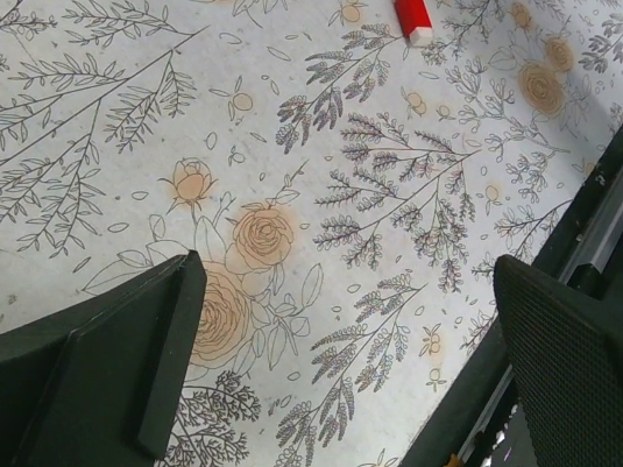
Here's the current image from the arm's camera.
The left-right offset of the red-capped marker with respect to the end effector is 0.035 m right.
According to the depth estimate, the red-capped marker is 0.290 m from the camera.
